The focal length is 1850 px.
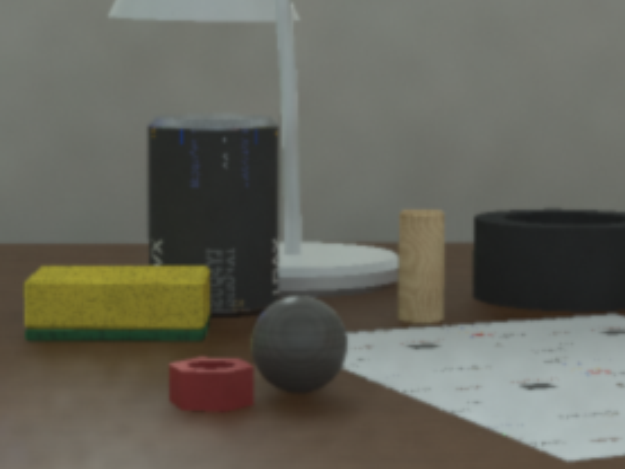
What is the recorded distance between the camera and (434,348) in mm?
929

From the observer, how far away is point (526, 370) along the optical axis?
34.19 inches

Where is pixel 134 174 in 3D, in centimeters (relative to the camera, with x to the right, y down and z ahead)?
(-13.6, -4.6, 141.5)

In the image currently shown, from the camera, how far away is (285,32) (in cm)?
115.8

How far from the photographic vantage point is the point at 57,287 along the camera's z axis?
3.098 ft

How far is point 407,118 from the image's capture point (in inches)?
56.04

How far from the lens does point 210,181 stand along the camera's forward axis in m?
1.012

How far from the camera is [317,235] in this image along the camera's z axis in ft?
4.689

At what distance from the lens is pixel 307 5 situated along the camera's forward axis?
140.9 cm

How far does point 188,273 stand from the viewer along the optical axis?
38.16 inches
